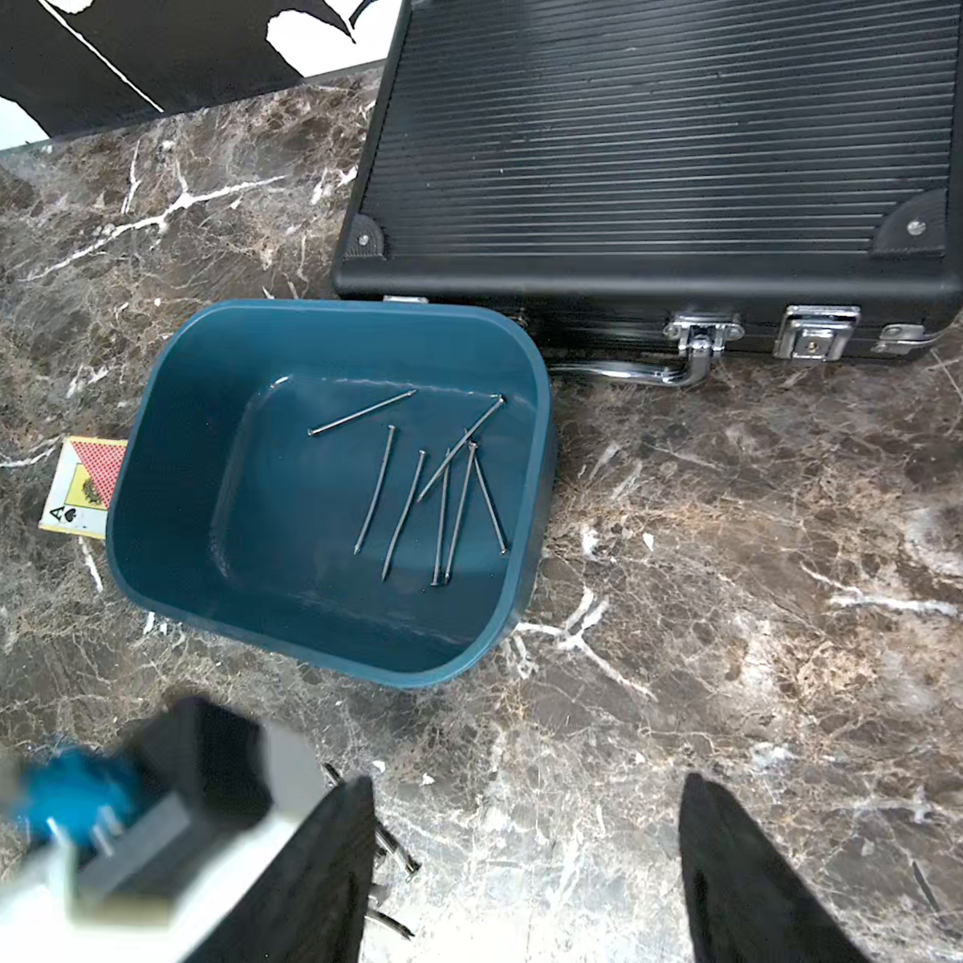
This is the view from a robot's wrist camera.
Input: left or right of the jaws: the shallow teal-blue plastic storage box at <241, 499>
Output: Left
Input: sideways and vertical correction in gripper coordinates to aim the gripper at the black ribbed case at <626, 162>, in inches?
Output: 1.9 in right, 4.1 in up
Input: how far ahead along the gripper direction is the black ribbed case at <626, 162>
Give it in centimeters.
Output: 22.8 cm
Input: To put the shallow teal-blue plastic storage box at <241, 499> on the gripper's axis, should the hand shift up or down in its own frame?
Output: Down
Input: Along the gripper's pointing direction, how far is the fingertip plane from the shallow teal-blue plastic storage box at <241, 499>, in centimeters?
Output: 25.1 cm
